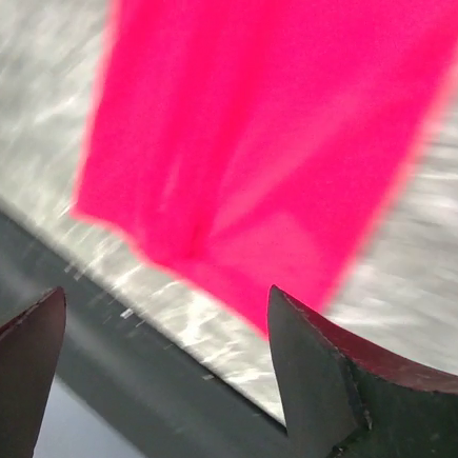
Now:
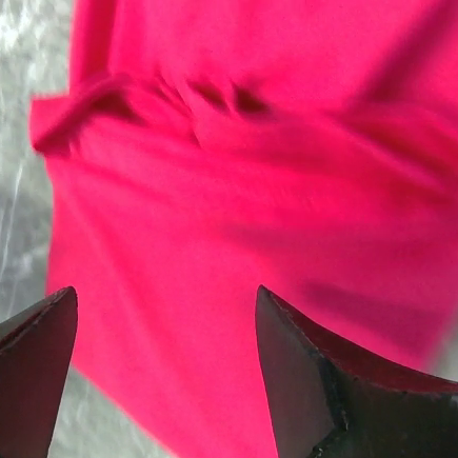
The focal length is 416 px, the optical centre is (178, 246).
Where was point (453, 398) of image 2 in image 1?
on the gripper
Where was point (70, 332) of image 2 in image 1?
on the gripper
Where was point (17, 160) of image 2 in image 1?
out of view
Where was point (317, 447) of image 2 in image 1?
on the gripper
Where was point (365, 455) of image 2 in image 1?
on the gripper
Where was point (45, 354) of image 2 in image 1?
on the gripper
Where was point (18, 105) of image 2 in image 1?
out of view
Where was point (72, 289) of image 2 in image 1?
on the gripper
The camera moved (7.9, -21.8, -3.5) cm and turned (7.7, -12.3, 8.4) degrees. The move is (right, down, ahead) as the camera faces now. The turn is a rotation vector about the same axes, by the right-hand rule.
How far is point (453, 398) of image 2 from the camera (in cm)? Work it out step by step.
In image 1: it moves with the camera, so can't triangulate
Depth ≈ 4.2 cm
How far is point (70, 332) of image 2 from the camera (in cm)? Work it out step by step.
In image 1: it moves with the camera, so can't triangulate
Depth ≈ 13.7 cm
